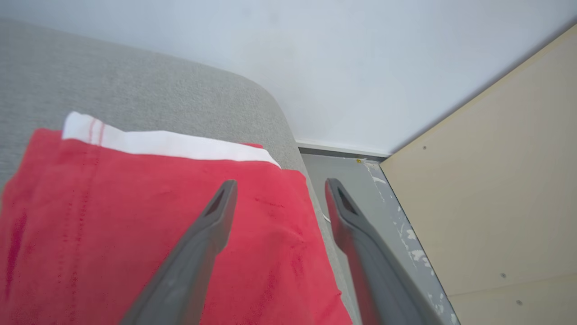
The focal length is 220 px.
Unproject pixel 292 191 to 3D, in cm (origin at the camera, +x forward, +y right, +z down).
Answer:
(24.9, 0.3, 1.4)

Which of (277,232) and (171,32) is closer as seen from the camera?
(277,232)

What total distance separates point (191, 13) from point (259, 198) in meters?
0.365

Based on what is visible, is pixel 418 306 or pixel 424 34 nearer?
pixel 418 306

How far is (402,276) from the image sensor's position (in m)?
0.063

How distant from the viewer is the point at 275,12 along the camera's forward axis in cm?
40.5

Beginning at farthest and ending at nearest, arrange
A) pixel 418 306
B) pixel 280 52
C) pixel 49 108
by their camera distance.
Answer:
pixel 280 52 → pixel 49 108 → pixel 418 306

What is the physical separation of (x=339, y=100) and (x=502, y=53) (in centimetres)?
48.1

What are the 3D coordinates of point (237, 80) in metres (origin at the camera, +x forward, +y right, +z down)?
(0.351, -0.084, -0.158)

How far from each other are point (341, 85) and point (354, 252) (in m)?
0.583

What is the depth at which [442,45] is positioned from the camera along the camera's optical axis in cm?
53.2

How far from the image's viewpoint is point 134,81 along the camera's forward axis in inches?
9.13

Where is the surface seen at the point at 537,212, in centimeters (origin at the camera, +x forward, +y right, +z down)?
(50.3, 59.6, 8.3)

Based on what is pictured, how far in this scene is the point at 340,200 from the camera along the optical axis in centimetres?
9.5

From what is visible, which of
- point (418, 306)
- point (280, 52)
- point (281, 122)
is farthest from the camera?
point (280, 52)

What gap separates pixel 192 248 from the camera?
69mm

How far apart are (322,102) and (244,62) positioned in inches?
9.38

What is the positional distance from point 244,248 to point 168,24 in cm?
41.2

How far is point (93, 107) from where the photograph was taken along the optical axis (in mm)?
189

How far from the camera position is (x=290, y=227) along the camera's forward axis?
0.214m

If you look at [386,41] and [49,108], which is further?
[386,41]

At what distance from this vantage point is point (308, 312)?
0.178 metres

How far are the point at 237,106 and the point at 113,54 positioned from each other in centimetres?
15.0
